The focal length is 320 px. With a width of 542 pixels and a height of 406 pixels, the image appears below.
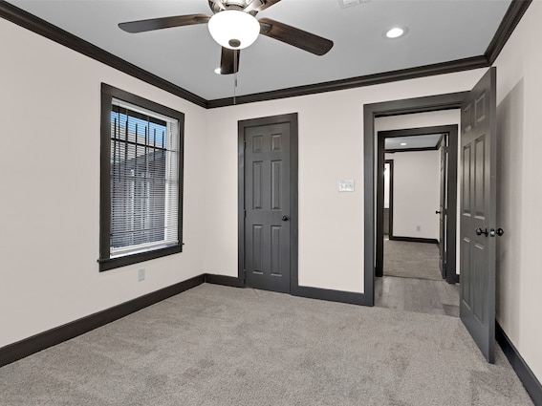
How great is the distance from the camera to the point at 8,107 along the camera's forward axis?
229 centimetres

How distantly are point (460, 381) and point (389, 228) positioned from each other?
691 centimetres

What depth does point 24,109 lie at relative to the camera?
7.82 feet

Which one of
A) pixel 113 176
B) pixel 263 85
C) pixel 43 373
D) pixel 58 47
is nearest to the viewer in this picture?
pixel 43 373

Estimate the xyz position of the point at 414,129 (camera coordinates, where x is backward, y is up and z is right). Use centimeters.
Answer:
(-486, 112, 217)

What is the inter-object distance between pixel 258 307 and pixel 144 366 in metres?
1.44

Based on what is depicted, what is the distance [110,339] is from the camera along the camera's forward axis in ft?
8.81

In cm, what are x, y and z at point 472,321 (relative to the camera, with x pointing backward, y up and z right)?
(-264, -98, 167)

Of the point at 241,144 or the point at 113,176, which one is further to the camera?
the point at 241,144

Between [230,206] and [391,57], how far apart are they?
256 cm

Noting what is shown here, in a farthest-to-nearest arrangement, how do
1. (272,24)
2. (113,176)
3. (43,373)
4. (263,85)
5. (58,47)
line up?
(263,85), (113,176), (58,47), (43,373), (272,24)

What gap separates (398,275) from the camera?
16.5 feet

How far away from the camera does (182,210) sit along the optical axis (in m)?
4.03

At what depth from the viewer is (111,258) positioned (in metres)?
3.08

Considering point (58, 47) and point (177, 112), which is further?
point (177, 112)

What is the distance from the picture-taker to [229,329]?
289cm

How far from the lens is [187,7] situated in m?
2.23

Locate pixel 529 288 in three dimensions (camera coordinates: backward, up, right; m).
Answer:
(-2.01, -0.54, 1.62)

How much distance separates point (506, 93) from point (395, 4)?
1140mm

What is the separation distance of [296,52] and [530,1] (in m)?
1.65

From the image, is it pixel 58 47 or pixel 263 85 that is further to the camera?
pixel 263 85

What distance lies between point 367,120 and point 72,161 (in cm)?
290

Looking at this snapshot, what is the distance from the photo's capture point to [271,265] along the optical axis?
13.4 ft
